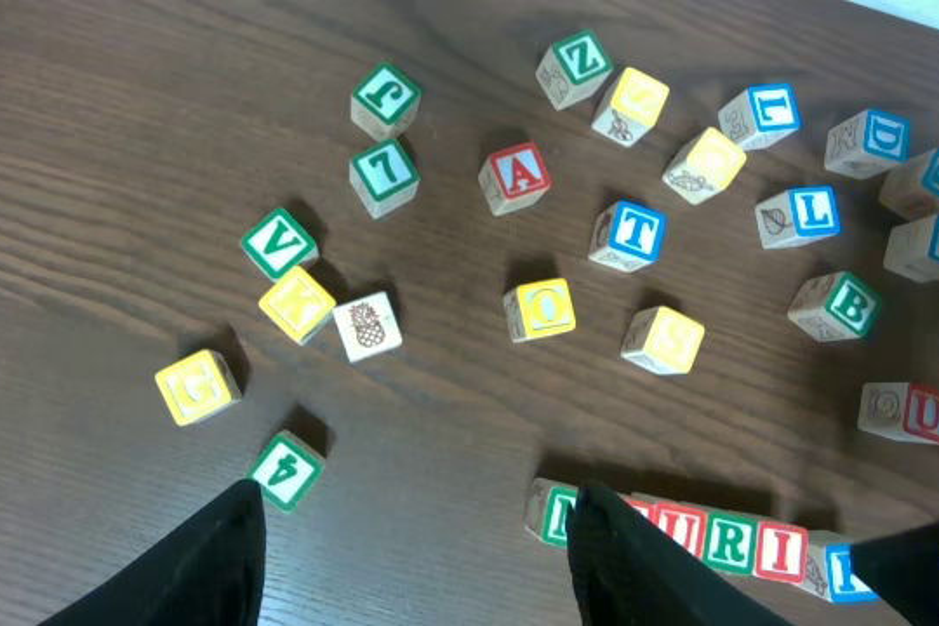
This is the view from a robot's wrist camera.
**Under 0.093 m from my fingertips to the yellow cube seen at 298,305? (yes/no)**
No.

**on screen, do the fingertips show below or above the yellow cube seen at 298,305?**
Below.

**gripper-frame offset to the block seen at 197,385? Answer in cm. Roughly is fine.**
11 cm to the left; 9 cm down; 17 cm forward.

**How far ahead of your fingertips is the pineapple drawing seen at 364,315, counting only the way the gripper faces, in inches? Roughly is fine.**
Approximately 8 in.

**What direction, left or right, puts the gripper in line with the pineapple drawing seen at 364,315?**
Left.

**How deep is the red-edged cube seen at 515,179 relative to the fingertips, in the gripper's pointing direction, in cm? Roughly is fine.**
Approximately 25 cm.

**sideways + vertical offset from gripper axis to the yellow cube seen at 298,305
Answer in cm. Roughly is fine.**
6 cm to the left; 6 cm down.

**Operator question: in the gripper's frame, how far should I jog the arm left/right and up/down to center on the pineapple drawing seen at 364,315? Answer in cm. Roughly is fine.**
3 cm to the left; 6 cm down.

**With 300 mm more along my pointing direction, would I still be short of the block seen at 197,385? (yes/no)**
No.

